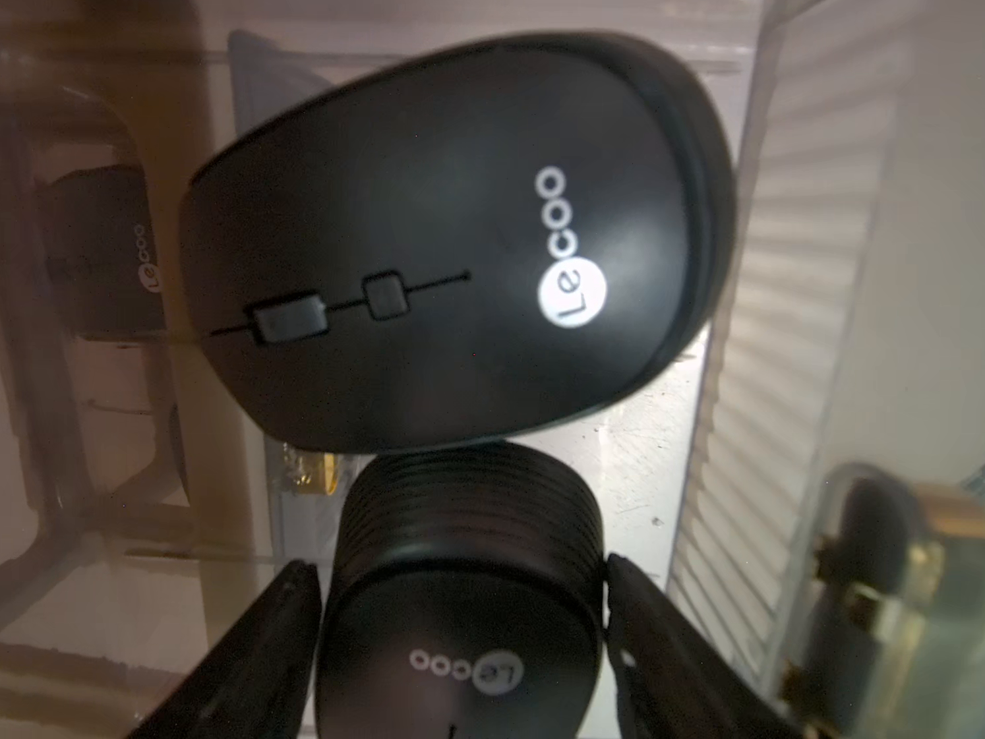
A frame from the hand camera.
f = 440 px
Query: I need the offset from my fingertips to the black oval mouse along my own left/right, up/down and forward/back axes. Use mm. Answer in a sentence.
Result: The fingertips need to go 0 millimetres to the right, 69 millimetres up and 6 millimetres forward.
